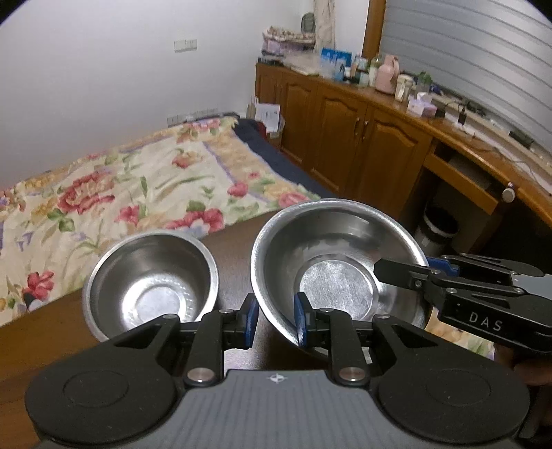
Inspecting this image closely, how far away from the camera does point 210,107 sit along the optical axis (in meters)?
1.76

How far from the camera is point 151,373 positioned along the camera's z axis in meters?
0.06

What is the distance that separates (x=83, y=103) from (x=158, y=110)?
1.917ft

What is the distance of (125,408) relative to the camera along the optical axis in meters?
0.04

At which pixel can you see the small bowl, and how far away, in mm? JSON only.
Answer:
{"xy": [152, 287], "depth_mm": 229}

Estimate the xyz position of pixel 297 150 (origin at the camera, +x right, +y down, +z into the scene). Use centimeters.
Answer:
(11.5, -60.8, 169.1)

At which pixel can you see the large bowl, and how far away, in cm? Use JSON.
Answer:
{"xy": [340, 273], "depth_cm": 20.8}

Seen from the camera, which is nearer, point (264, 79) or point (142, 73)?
point (142, 73)

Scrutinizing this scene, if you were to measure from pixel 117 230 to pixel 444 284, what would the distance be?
75.7 centimetres

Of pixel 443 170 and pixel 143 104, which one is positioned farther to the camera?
pixel 143 104

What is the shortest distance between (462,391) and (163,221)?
2.456 feet

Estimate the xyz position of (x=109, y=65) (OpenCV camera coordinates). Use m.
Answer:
(-1.119, -1.126, 1.095)

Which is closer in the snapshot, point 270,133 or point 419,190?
point 419,190

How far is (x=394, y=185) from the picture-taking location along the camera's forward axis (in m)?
1.13

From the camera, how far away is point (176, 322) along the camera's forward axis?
0.291ft

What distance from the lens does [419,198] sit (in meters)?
1.12

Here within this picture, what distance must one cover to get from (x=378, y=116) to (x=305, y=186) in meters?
0.58

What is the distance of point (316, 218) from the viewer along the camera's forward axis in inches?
8.20

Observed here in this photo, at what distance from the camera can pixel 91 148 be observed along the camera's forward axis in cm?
137.5
